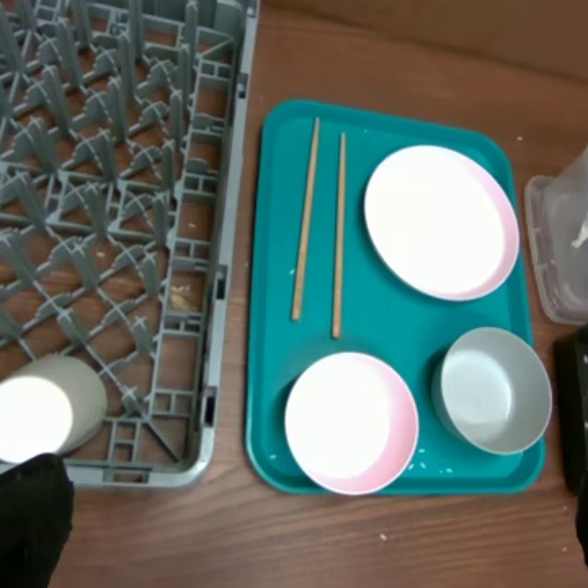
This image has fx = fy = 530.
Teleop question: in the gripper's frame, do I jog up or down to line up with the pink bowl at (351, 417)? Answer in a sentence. In the gripper's own frame, pointing straight at the pink bowl at (351, 417) requires the gripper to move down.
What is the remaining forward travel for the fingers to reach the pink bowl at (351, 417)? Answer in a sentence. The forward distance from the fingertips along the approach axis to the pink bowl at (351, 417) is 311mm.
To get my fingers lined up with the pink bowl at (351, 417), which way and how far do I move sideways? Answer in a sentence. With respect to the gripper tips, the lateral displacement of the pink bowl at (351, 417) is 23mm to the right.
